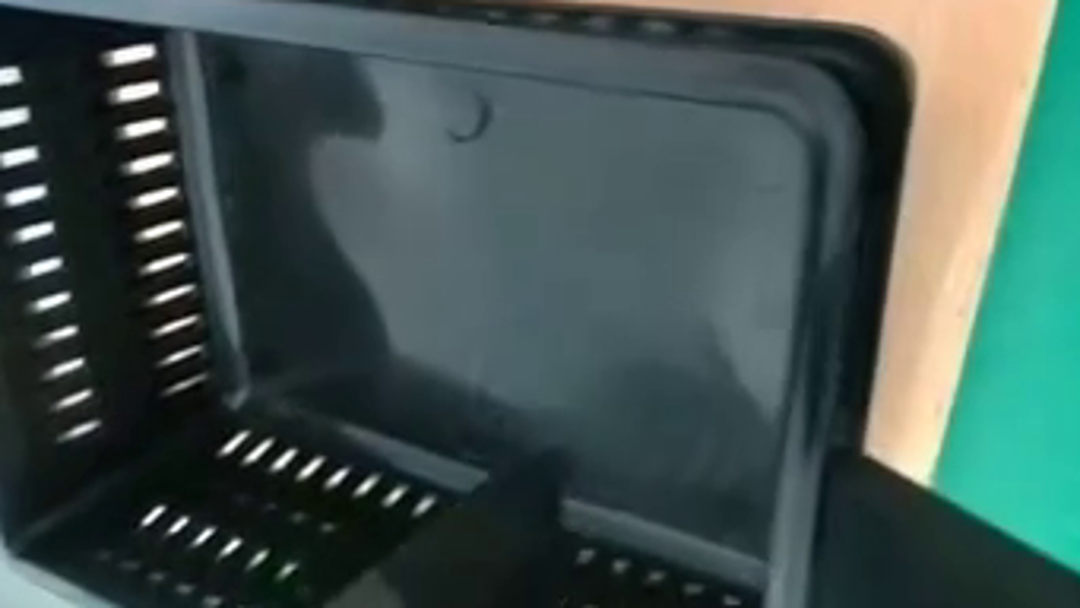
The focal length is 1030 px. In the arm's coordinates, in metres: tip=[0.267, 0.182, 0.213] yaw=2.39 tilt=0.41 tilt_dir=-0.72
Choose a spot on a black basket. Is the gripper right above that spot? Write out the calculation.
Black basket: at (368, 289)
Where the gripper would land: (938, 140)
Offset right in the picture ≈ -0.097 m
Offset up in the picture ≈ -0.012 m
Picture right, in the arm's axes = (cos(yaw), sin(yaw)) = (cos(2.39), sin(2.39)) = (-0.731, 0.683)
Picture up, in the arm's axes = (-sin(yaw), cos(yaw)) = (-0.683, -0.731)
Move = offset right * picture right + offset up * picture up = -0.097 * (-0.731, 0.683) + (-0.012) * (-0.683, -0.731) = (0.079, -0.057) m
Target = tip + move = (0.267, 0.182) + (0.079, -0.057) = (0.346, 0.125) m
Distance to move = sqrt(0.079^2 + (-0.057)^2) = 0.097 m
Lined up (within 0.02 m)? 0.097 >= 0.02, so no
